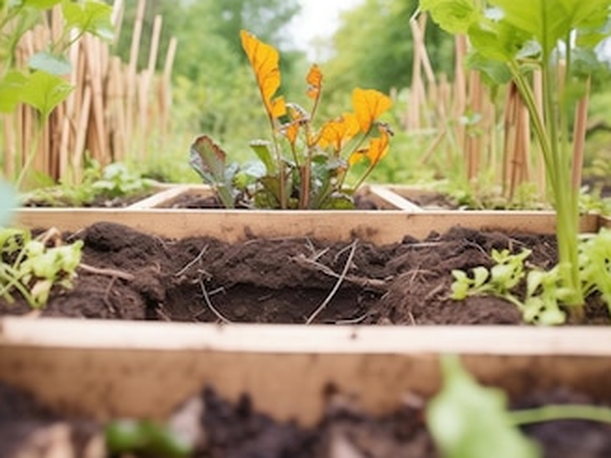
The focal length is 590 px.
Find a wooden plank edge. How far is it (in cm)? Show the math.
Position in the image: (291, 220)
Opposite edges: (17, 220), (593, 226)
Apparent size = sqrt((593 - 17)^2 + (226 - 220)^2) = 576 px
Actual size ≈ 86.2 cm
Depth = focal length * actual size / apparent size = 590 * 86.2 / 576 = 88.3 cm
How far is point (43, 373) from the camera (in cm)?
43.3
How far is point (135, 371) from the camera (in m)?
0.43
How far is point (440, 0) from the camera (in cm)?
62.5
